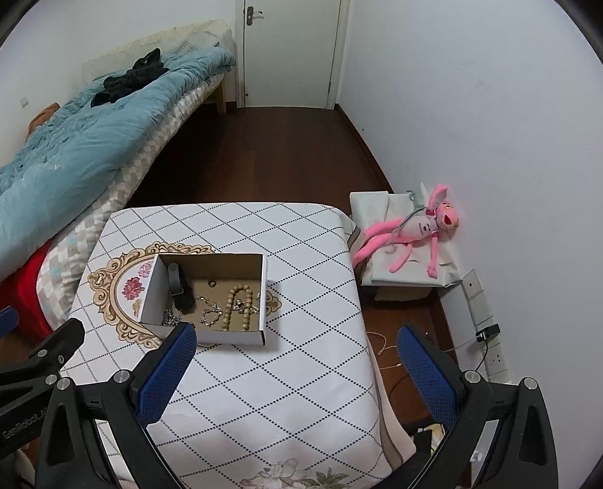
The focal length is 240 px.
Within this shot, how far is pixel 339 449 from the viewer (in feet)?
0.792

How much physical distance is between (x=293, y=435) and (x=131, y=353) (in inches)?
11.15

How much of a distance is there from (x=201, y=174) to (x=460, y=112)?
4.373 ft

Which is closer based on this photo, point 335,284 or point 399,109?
point 335,284

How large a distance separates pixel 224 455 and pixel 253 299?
255 millimetres

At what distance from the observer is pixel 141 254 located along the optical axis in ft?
1.356

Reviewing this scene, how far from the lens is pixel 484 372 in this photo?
1.682ft

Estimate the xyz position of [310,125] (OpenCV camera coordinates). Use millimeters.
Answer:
(76, -982, 1821)

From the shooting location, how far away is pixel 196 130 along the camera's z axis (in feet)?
5.513

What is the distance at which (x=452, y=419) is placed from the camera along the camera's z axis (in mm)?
53

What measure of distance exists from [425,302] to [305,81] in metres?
2.051

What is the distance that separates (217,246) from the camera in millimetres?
443

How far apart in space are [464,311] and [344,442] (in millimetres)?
653

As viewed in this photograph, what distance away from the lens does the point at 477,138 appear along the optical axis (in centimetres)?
56.4

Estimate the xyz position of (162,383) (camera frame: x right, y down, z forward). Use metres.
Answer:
(-0.051, 0.050, 0.067)

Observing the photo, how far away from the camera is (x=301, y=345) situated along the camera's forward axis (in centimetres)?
34.2

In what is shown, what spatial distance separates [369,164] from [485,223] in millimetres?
1035

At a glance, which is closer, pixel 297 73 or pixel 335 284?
pixel 335 284

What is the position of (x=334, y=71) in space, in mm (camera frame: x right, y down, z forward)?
(306, -1594, 1784)

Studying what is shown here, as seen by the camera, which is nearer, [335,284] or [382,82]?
[335,284]

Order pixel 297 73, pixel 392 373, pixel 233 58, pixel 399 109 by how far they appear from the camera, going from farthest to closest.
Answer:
1. pixel 297 73
2. pixel 233 58
3. pixel 399 109
4. pixel 392 373

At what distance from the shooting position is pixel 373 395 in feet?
1.003

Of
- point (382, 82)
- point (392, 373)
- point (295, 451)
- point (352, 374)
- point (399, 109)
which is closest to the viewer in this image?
point (295, 451)
